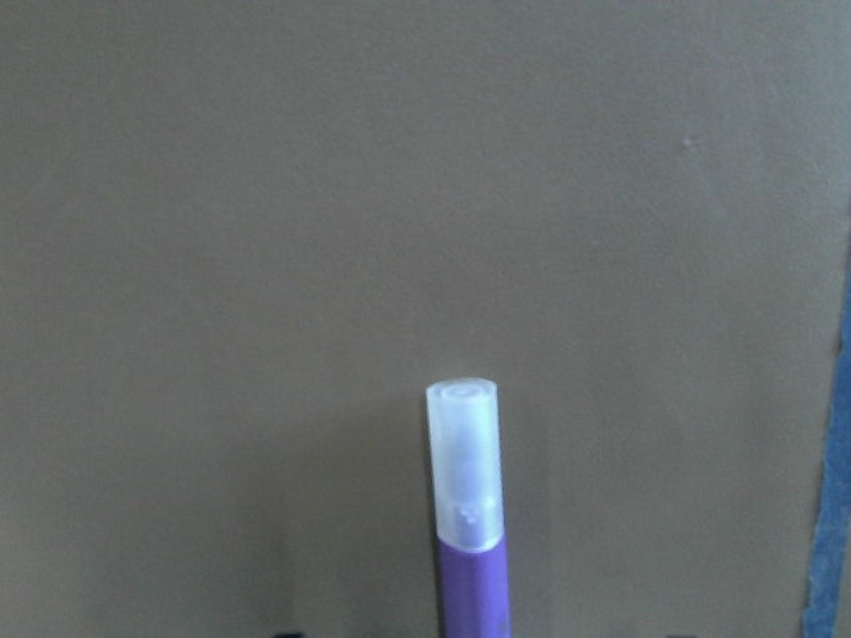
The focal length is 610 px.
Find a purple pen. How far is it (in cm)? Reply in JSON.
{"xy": [462, 404], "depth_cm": 13.3}
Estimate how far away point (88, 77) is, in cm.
12.5
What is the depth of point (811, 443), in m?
0.15
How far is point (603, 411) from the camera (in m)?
0.15
